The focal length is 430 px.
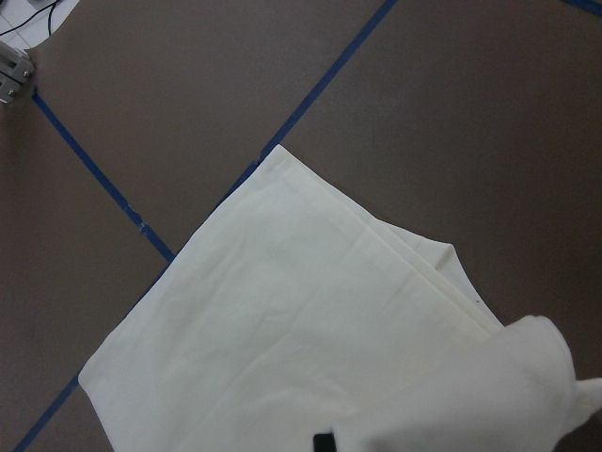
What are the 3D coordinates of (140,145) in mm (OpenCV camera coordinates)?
(-180, -88, 486)

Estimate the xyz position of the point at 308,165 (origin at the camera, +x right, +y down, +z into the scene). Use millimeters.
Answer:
(6, -54, 397)

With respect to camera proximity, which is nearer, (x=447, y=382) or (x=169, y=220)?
(x=447, y=382)

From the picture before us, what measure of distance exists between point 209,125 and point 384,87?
7.23 inches

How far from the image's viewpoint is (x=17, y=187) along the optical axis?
548 millimetres

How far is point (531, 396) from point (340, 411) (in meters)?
0.143

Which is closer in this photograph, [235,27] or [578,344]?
[578,344]

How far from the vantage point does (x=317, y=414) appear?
33.2cm

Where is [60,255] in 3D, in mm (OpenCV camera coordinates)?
(-271, 35, 489)

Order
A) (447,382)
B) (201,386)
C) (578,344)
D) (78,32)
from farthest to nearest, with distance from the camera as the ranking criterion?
1. (78,32)
2. (201,386)
3. (578,344)
4. (447,382)

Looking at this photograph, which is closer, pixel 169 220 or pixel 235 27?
pixel 169 220

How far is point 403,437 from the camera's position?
8.07 inches

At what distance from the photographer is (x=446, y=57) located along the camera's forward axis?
37.3 centimetres

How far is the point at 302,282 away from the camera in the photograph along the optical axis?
1.207 ft

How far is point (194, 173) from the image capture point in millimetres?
446

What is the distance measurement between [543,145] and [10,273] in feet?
1.869

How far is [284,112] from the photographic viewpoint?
16.65 inches

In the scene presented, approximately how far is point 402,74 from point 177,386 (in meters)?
0.339

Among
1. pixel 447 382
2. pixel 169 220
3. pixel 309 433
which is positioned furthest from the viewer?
pixel 169 220

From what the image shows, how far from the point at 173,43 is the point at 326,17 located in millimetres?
189

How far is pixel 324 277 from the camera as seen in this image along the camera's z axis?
362mm

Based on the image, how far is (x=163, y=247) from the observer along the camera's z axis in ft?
1.435

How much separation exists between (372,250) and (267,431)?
0.164 metres
